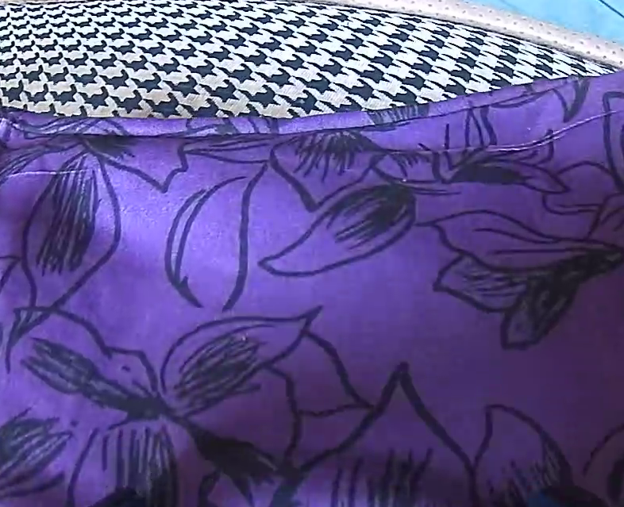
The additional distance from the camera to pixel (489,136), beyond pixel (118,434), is 8.7 cm.
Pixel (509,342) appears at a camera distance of 17.4 cm.
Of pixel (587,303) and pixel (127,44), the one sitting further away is pixel (127,44).
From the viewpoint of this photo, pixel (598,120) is 22.7 cm away.
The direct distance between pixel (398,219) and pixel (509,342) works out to 6.0 cm.
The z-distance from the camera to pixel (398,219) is 20.8 cm.
